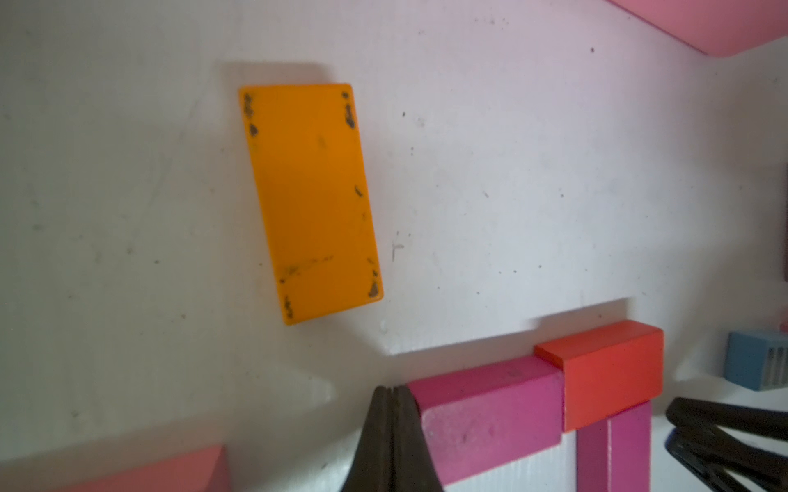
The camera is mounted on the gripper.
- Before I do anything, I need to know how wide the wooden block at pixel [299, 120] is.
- Something like 2.7 centimetres.
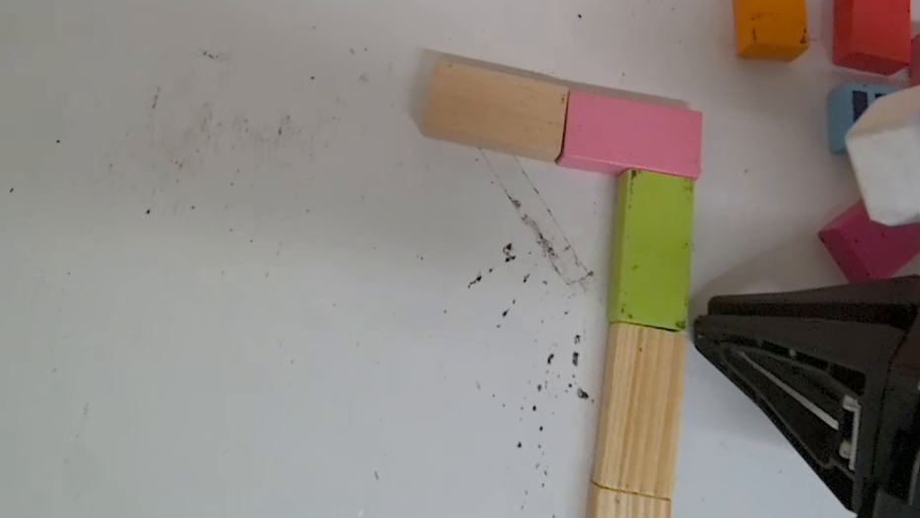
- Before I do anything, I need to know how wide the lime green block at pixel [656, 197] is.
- Something like 3.1 centimetres.
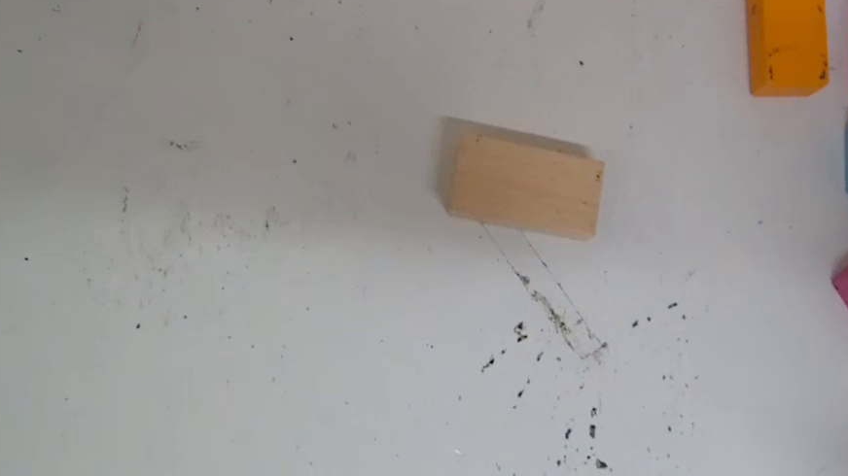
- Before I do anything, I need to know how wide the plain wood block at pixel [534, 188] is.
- Something like 3.1 centimetres.
